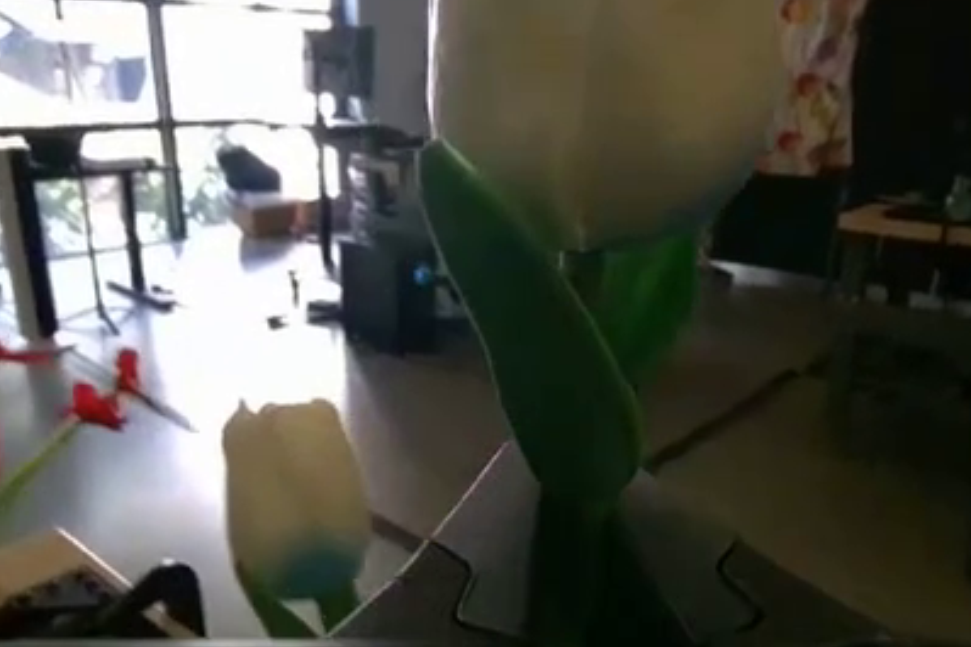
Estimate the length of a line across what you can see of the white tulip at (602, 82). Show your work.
Actual span ≈ 4.0 cm
Edges: (429, 82), (779, 82)
Span in the image = 779 - 429 = 350 px
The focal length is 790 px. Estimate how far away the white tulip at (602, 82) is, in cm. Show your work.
Depth = focal length × actual span / span in the image = 790 × 4.0 / 350 = 9.0 cm
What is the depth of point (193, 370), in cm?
342.0
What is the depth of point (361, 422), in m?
2.958
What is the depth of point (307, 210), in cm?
483.8
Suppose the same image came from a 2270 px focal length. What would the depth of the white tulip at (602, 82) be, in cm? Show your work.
Depth = focal length × actual span / span in the image = 2270 × 4.0 / 350 = 25.9 cm
